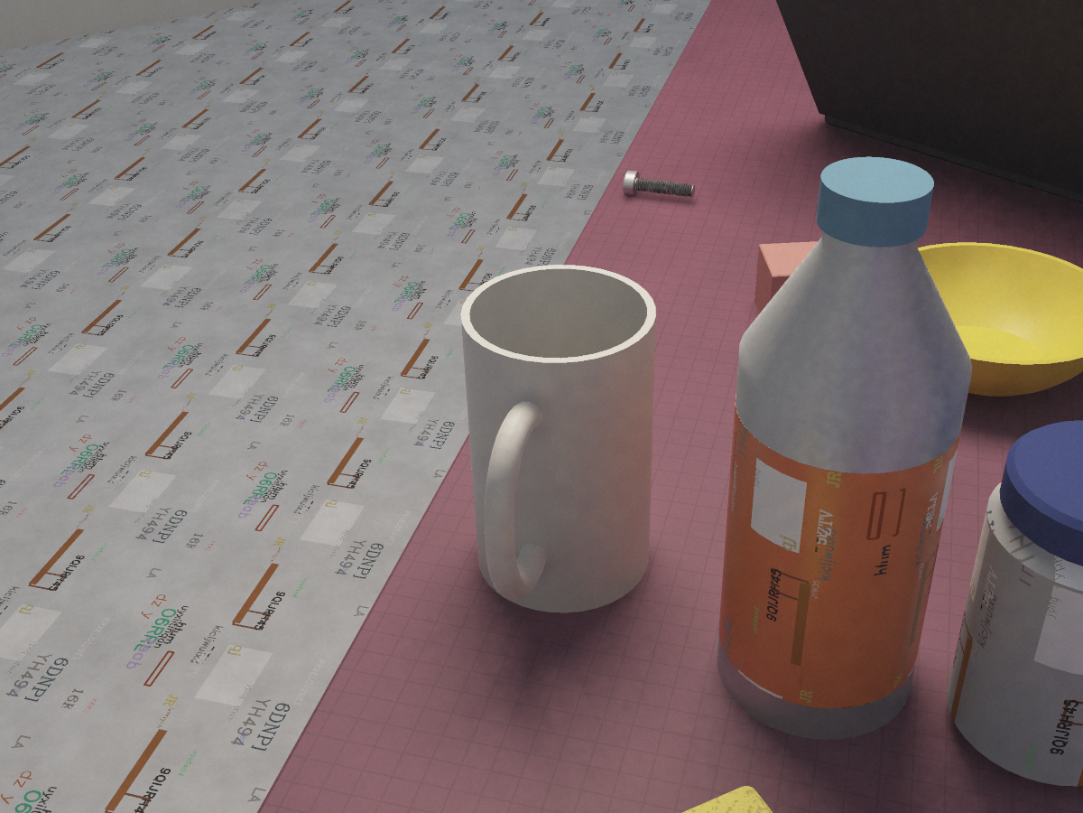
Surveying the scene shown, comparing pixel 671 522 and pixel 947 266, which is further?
pixel 947 266

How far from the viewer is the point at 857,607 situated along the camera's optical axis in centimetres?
39.0

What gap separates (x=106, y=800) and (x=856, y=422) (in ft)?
3.610

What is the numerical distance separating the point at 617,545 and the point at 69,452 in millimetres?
1432

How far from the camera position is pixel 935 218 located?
74.0cm

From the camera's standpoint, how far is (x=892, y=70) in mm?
762

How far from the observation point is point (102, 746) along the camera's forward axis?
1305mm

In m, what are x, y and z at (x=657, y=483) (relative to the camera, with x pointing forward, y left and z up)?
(0.540, -0.049, -0.033)

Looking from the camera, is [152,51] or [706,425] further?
[152,51]

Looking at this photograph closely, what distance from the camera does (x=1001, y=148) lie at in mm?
759

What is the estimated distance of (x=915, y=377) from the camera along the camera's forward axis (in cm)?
35.2

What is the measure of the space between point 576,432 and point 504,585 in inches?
2.24

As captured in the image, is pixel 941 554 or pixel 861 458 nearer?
pixel 861 458

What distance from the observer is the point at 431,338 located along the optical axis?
1.956 metres

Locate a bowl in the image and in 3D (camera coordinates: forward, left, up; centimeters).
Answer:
[1012,313], at (62.8, -23.2, 4.6)

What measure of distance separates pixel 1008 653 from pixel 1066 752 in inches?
1.50

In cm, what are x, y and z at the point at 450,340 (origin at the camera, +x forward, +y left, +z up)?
(195.0, 13.9, 10.1)

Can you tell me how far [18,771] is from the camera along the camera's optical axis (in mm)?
1280

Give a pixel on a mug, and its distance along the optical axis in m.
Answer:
(564, 433), 0.430 m
